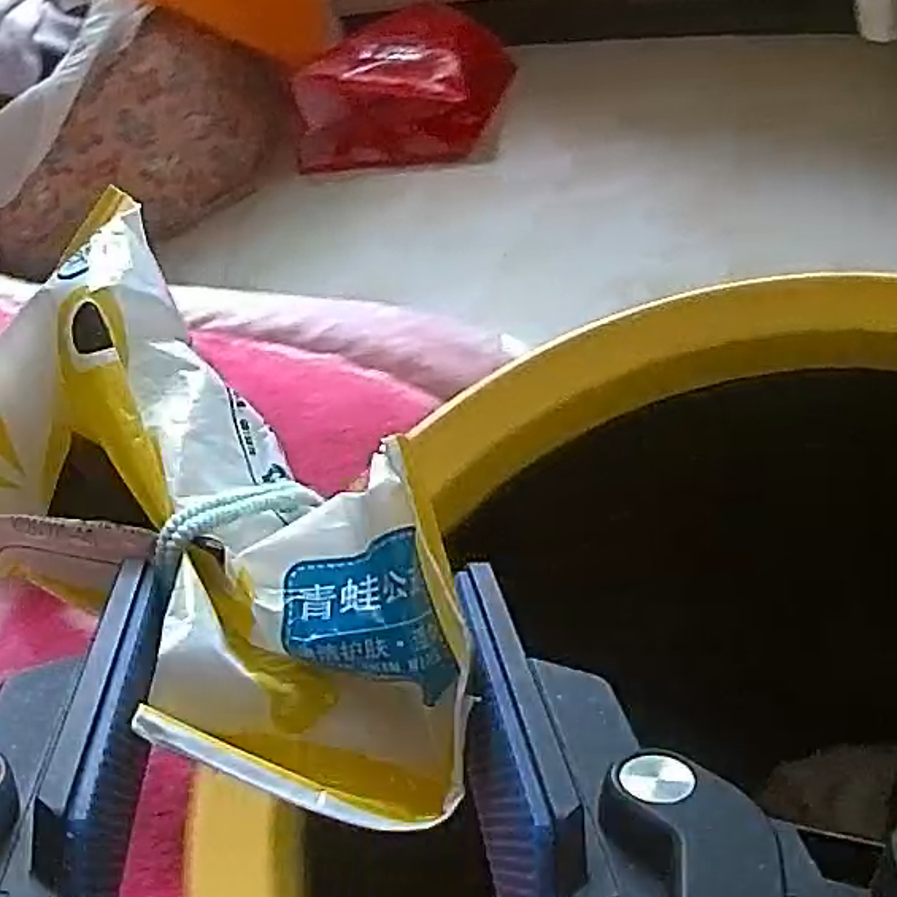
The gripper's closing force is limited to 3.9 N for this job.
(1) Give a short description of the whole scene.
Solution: A gripper with dark blue pads holds a crumpled white and yellow packet with a pale cord around it, beside a yellow-rimmed container with a dark interior. Bright pink fabric lies underneath, and a shiny red item and a patterned brownish item rest on a pale surface behind.
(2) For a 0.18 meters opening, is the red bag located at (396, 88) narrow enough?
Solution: no
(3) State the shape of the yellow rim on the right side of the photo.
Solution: It is curved, like part of a circle or oval.
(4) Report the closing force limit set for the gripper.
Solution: The closing force limit is 3.9 N.
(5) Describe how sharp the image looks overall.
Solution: The image is a bit soft and grainy, with little fine detail in the background.
